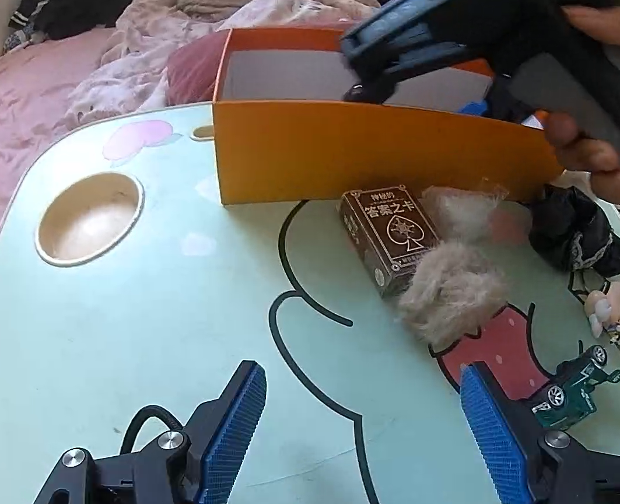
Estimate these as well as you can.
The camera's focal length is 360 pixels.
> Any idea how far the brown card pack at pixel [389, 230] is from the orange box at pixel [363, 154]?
Roughly 4.6 centimeters.
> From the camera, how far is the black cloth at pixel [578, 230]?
It's roughly 17.9 centimeters from the lens.
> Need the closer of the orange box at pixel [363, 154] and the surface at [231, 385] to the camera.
The surface at [231, 385] is closest.
